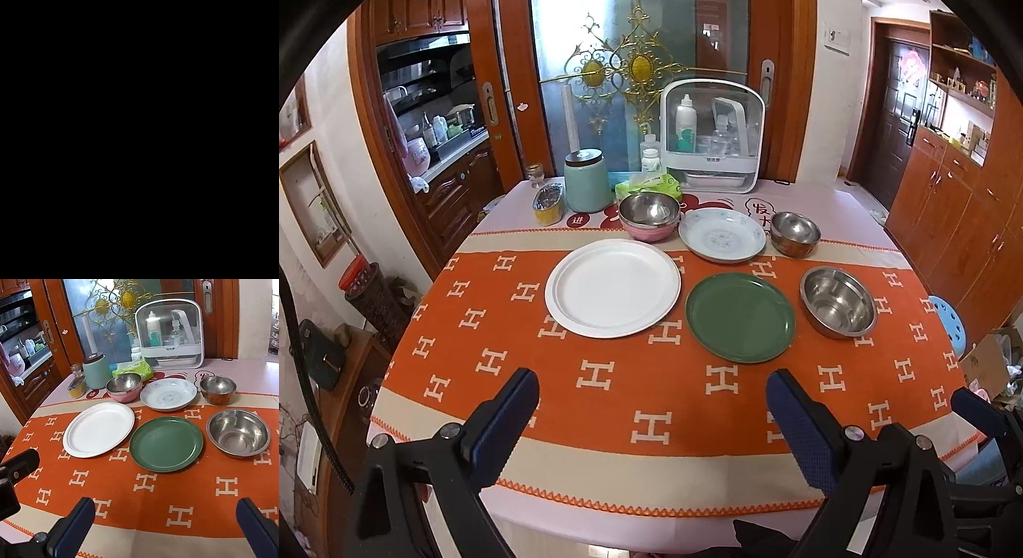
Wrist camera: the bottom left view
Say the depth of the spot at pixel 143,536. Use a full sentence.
The image puts the spot at pixel 143,536 at a depth of 28.1 centimeters.
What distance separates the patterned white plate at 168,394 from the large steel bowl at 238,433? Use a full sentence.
Between the patterned white plate at 168,394 and the large steel bowl at 238,433, the distance is 26.8 centimeters.
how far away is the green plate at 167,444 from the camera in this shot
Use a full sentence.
The distance between the lens and the green plate at 167,444 is 43.2 centimeters.
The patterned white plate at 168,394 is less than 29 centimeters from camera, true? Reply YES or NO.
NO.
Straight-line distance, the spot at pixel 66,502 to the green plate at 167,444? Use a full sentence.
The spot at pixel 66,502 and the green plate at 167,444 sit about 28.2 centimeters from each other.
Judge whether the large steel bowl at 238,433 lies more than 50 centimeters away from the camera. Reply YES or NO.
NO.
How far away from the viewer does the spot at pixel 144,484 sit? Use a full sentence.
The spot at pixel 144,484 has a depth from the camera of 36.6 centimeters.
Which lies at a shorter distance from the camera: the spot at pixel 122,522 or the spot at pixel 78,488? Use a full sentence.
Between the spot at pixel 78,488 and the spot at pixel 122,522, the nearer to the camera turns out to be the spot at pixel 122,522.
